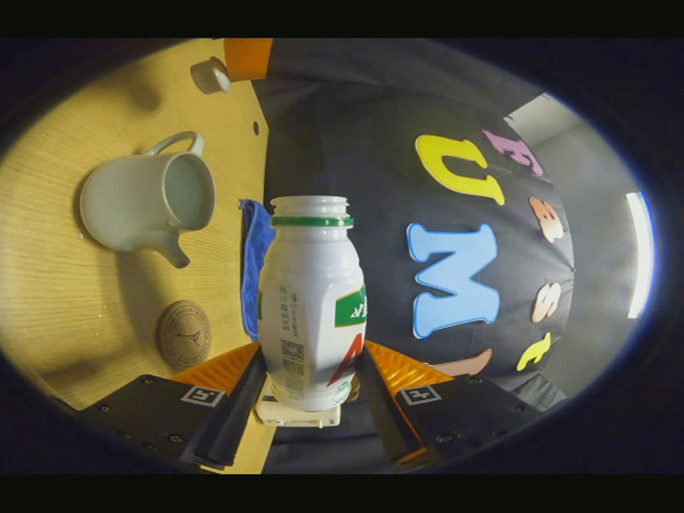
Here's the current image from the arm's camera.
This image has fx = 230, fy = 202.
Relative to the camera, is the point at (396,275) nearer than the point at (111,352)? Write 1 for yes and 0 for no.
0

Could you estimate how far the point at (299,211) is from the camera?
Approximately 9.7 centimeters

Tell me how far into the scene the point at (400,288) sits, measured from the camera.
Approximately 53.5 centimeters

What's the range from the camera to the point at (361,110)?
Approximately 66.6 centimeters

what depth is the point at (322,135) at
Approximately 62.6 centimeters

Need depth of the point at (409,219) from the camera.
Approximately 58.1 centimeters

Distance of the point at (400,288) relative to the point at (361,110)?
Approximately 67.3 centimeters

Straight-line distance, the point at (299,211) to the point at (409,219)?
Approximately 52.8 centimeters

